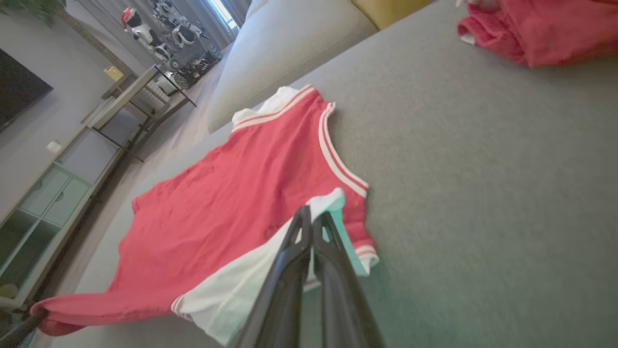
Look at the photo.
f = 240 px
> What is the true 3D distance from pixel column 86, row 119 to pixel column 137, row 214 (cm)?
Approximately 274.4 cm
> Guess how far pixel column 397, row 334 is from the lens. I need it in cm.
Approximately 16.4 cm
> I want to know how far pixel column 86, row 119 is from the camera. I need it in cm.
Approximately 228.3 cm
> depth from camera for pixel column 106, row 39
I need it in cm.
Approximately 296.8 cm
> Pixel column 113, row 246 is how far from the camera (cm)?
Approximately 47.0 cm
